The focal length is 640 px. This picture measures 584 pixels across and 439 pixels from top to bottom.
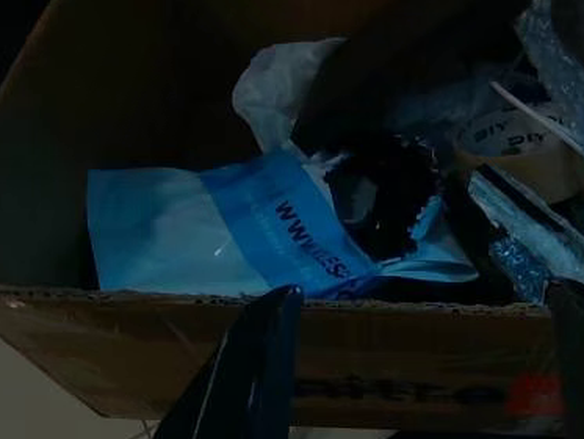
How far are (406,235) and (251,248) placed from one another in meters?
0.095

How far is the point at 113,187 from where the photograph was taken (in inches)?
15.99

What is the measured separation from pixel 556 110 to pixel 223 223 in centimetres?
19.8

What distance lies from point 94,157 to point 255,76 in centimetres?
12.7

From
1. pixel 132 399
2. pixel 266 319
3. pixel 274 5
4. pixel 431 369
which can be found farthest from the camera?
pixel 274 5

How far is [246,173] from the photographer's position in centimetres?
41.0

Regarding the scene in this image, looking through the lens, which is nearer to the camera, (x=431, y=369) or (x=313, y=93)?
(x=431, y=369)

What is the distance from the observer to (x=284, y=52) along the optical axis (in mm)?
477

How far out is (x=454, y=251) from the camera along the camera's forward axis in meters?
0.320

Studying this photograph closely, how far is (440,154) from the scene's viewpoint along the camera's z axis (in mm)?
359

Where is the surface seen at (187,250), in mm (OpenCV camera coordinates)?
(-59, 18, 377)

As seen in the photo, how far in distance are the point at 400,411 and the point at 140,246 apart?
176 millimetres

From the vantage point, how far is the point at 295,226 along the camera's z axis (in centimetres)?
37.1

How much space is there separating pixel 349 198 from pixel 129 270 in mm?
134

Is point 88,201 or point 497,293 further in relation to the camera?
point 88,201

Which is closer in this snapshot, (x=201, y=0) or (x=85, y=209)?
(x=85, y=209)

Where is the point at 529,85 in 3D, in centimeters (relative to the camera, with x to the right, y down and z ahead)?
(14.8, -8.3, 38.0)

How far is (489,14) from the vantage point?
0.311 metres

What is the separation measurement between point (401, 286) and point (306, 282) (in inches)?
1.89

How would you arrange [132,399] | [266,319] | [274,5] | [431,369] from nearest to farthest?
[266,319] < [431,369] < [132,399] < [274,5]

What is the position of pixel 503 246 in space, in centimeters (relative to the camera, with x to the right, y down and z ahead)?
(9.7, 1.3, 28.4)

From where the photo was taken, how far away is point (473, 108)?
0.388 metres

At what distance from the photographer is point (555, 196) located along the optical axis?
32.9 centimetres
